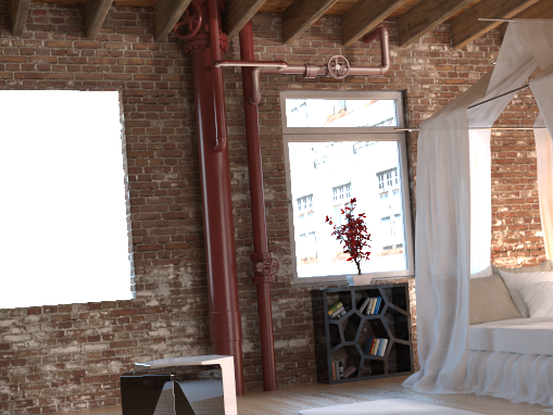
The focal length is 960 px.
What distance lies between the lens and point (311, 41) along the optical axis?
893cm

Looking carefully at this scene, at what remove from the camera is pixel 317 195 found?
8.90 metres

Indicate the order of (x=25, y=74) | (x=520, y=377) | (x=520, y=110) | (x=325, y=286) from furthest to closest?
1. (x=520, y=110)
2. (x=325, y=286)
3. (x=25, y=74)
4. (x=520, y=377)

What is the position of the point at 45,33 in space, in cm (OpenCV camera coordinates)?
(-190, -143, 815)

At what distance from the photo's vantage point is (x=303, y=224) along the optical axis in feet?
28.9

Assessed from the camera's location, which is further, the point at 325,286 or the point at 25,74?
the point at 325,286

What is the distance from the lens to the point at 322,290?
8419 mm

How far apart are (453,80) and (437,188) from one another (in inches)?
92.7

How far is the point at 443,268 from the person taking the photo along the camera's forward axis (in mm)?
7328

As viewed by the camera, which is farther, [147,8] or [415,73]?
[415,73]

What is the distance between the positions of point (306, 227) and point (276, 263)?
71 cm

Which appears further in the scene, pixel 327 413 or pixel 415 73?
pixel 415 73

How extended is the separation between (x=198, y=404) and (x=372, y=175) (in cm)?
451

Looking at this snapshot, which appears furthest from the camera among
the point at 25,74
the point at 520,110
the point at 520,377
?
the point at 520,110

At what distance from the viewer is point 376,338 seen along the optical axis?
28.1 ft

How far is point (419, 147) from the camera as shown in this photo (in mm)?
7649

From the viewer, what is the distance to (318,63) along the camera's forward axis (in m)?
8.93

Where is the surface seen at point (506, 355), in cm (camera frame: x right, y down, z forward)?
(163, 105, 663)

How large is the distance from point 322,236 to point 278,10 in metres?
2.08

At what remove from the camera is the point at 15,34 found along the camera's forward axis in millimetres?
8018

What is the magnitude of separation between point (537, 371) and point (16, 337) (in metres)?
4.15

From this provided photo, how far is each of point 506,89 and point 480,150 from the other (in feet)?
1.92

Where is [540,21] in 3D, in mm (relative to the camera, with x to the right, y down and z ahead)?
(1855, -1309, 6725)
